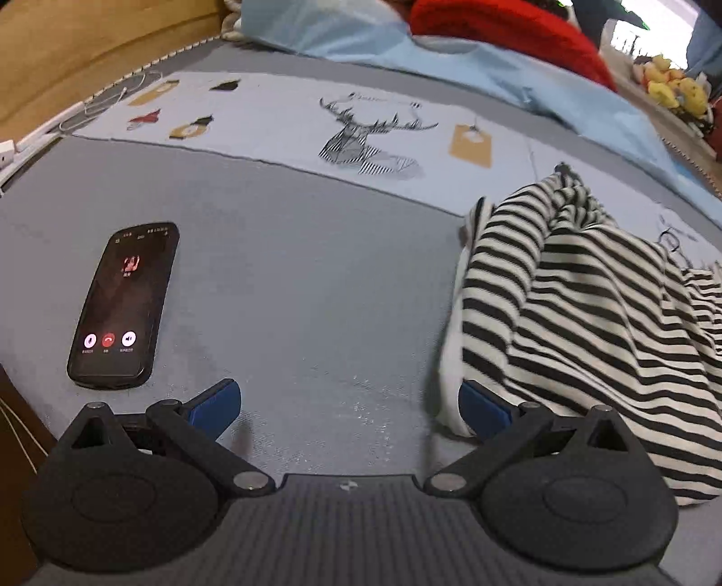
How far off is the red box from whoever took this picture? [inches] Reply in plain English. I can't answer that: there isn't a red box in the photo.
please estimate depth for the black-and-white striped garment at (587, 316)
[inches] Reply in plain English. In this image, the depth of the black-and-white striped garment at (587, 316) is roughly 8.3 in.
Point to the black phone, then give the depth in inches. (122, 302), 8.8 in
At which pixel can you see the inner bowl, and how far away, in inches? The camera can't see the inner bowl from here.
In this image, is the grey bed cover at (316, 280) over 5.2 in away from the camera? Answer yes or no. Yes.
